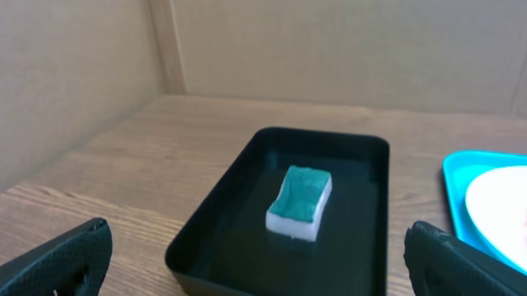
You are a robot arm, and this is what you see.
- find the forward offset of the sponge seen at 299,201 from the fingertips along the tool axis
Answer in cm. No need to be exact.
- 19 centimeters.
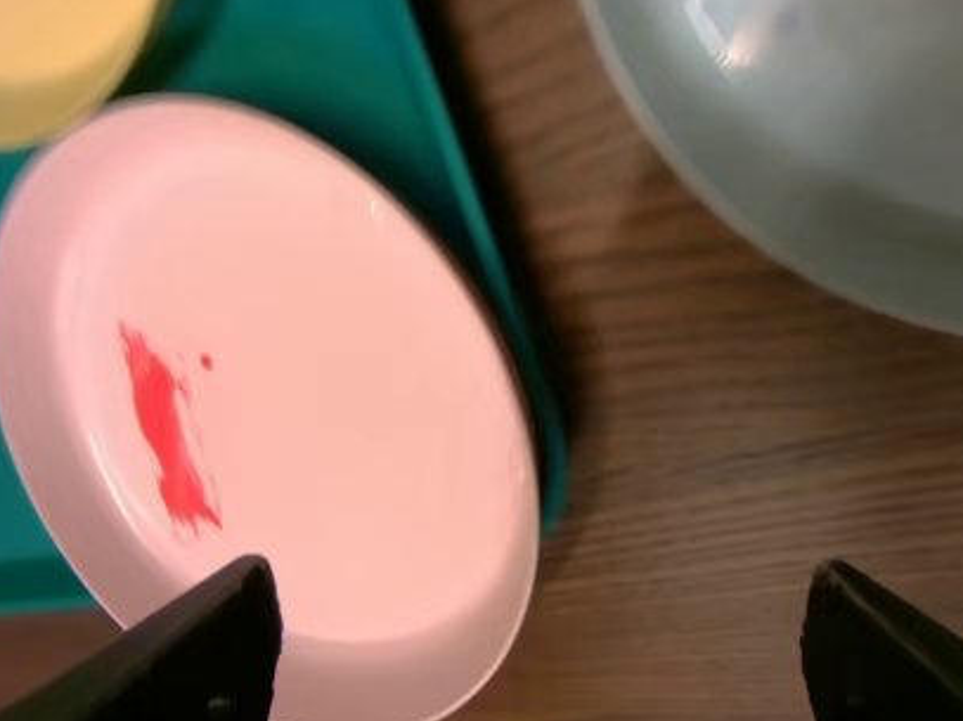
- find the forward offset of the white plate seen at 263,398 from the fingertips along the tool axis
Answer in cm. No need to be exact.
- 13 centimeters.
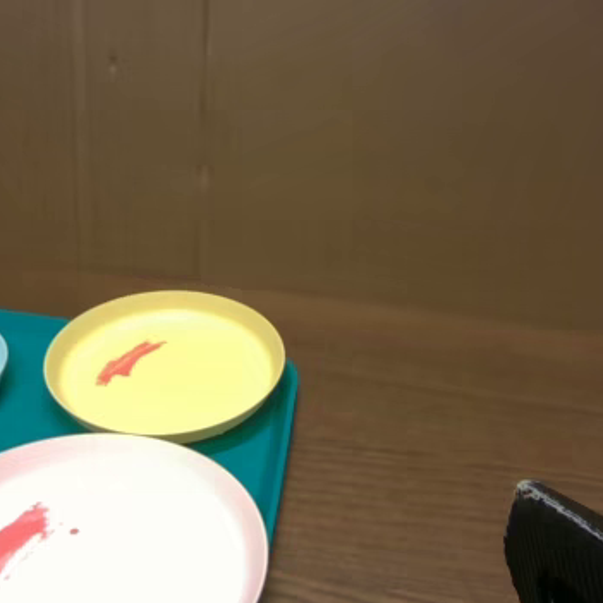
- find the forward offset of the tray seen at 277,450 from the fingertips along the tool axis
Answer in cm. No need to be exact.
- 23 centimeters.
